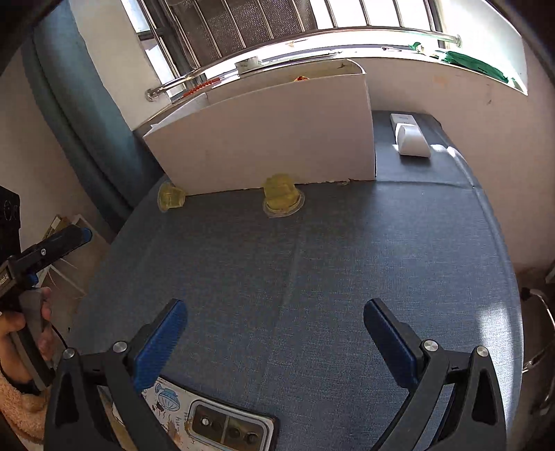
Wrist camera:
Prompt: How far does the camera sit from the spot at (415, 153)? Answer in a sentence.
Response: The range from the camera to the spot at (415, 153) is 21.0 cm.

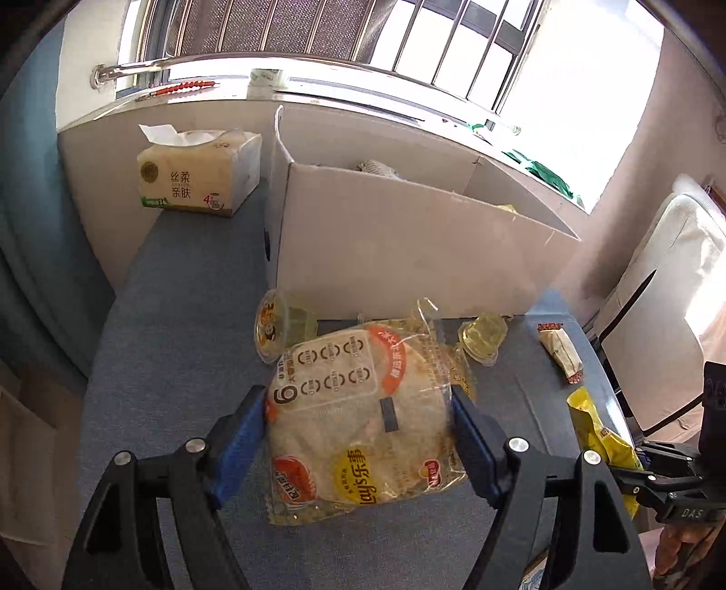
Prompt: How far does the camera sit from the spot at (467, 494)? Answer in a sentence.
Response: The range from the camera to the spot at (467, 494) is 14.7 cm.

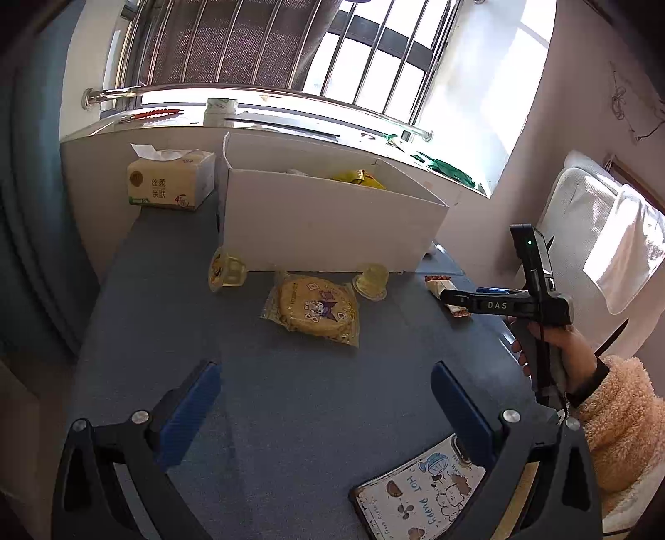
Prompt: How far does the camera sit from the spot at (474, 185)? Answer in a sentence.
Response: The range from the camera to the spot at (474, 185) is 69.3 cm.

